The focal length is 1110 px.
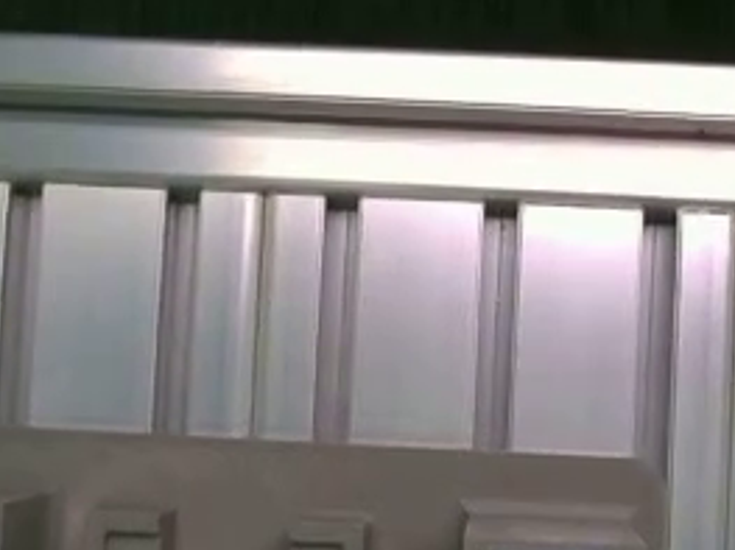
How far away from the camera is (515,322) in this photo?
0.889 ft

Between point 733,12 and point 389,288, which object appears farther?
point 733,12

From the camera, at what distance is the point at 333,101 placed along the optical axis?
0.914 feet

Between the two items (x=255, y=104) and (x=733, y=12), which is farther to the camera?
(x=733, y=12)

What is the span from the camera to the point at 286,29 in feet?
3.802

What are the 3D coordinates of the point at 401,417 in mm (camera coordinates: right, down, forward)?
(9, 35, 271)

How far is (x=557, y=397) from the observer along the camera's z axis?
0.878 ft

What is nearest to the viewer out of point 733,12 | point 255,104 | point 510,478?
point 510,478

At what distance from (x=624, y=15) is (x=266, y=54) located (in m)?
0.894

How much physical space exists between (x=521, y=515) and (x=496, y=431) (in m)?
0.024

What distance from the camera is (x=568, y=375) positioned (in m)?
0.268

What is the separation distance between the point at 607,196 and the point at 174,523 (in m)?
0.130

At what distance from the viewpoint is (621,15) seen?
1104 mm

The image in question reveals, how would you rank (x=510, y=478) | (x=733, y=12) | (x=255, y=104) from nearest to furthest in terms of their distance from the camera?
(x=510, y=478) < (x=255, y=104) < (x=733, y=12)

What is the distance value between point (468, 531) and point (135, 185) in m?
0.120

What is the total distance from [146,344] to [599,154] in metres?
0.121

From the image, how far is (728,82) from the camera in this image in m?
0.268

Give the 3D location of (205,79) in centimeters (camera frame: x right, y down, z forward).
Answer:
(-3.9, -4.8, 28.3)

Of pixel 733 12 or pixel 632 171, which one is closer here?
pixel 632 171

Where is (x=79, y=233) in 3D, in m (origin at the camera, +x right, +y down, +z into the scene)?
(-0.070, -0.010, 0.285)

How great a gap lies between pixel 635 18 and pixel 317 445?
0.932m

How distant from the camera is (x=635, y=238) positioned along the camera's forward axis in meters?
0.269

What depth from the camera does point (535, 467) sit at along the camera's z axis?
26.0 centimetres
